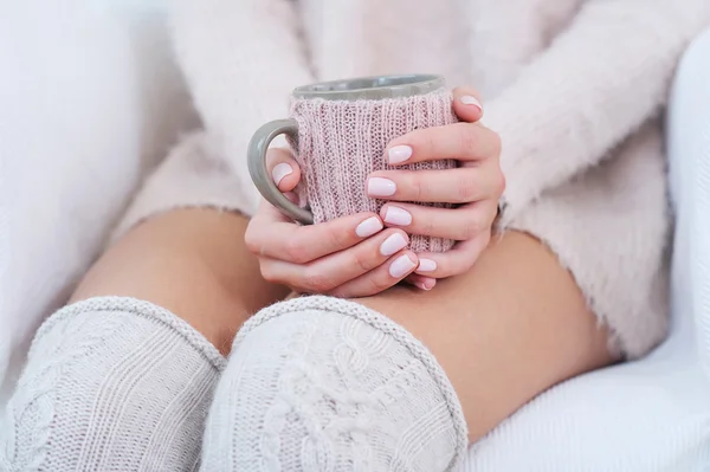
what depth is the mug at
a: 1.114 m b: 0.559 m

b

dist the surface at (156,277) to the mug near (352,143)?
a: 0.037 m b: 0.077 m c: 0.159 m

c

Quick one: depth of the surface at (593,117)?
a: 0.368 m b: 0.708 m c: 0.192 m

b

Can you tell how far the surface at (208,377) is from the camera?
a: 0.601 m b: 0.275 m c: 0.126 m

a

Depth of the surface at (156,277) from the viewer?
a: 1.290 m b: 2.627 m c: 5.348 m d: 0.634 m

d

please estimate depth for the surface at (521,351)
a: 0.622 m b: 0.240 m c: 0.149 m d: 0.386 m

a

